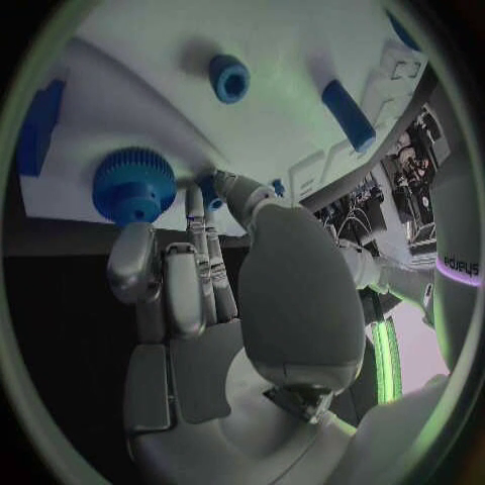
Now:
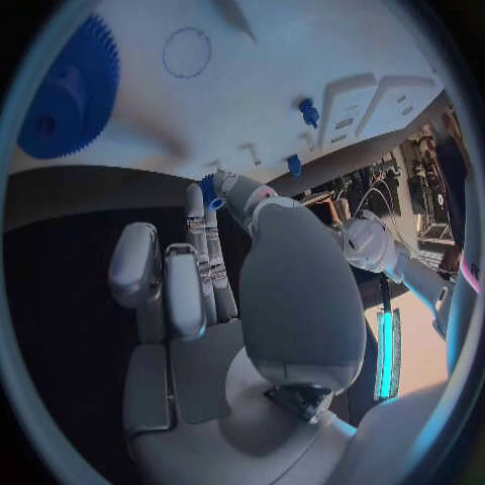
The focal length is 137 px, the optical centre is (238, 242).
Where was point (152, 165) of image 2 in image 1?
[175, 227]
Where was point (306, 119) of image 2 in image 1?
[276, 192]
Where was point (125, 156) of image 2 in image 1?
[160, 223]
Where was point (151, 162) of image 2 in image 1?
[175, 225]
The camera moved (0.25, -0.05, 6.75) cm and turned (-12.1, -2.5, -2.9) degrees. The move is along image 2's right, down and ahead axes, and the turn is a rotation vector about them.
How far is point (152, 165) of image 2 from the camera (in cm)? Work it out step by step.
Same point in image 1: (175, 227)
Lens distortion: too large to triangulate
Estimated depth ≈ 10.3 cm
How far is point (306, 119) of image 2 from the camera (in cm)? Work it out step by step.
Same point in image 1: (276, 192)
Lens distortion: too large to triangulate
Estimated depth ≈ 9.4 cm
